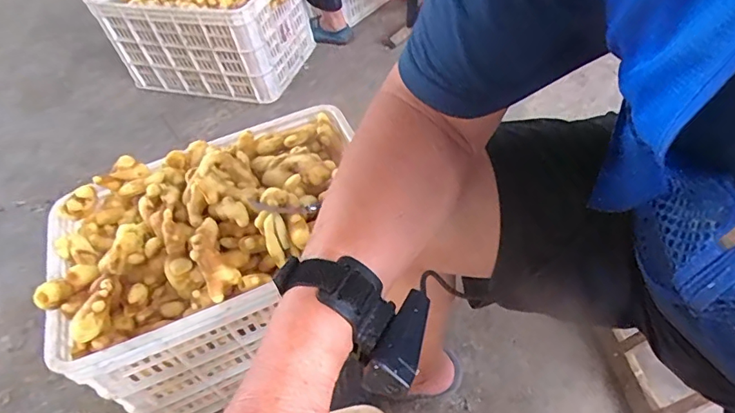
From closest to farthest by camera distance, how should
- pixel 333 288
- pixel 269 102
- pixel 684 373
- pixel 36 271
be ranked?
pixel 333 288, pixel 684 373, pixel 36 271, pixel 269 102

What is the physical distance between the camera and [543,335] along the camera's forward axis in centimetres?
84.7

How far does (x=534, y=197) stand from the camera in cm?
44.8

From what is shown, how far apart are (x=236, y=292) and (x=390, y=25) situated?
45.15 inches

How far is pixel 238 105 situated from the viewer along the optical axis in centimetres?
143.4

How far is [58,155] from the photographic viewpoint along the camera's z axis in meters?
1.359

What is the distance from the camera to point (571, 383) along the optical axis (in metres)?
0.792

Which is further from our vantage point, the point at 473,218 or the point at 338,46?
the point at 338,46

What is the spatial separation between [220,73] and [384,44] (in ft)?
1.643

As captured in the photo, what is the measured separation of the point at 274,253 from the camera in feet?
2.308

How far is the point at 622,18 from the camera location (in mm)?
243

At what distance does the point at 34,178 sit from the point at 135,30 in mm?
481

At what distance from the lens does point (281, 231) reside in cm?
70.4

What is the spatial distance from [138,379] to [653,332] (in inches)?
26.37

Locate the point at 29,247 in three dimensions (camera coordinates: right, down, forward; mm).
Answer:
(-769, 96, 1175)

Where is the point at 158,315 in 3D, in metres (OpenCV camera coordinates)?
(-0.299, 0.158, 0.725)

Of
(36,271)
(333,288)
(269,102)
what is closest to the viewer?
(333,288)

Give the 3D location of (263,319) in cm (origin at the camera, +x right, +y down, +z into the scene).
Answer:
(-15.5, 17.0, 74.4)

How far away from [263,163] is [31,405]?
0.609m

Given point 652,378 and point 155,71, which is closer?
point 652,378

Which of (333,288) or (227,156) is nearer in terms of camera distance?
(333,288)

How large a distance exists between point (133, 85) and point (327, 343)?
1.543m

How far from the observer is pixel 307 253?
31.6cm
